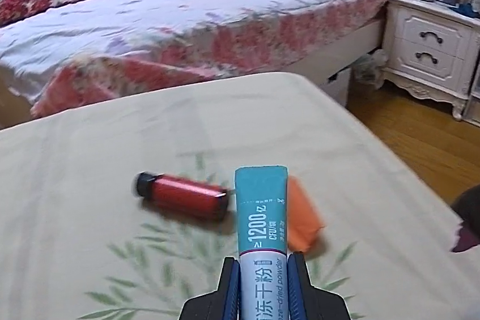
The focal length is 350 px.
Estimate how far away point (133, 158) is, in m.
0.294
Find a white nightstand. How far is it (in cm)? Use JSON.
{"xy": [432, 45], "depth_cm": 154.0}
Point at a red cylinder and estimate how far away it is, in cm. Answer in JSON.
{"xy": [202, 201], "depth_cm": 22.8}
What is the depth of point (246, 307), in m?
0.108
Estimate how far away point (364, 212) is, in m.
0.248
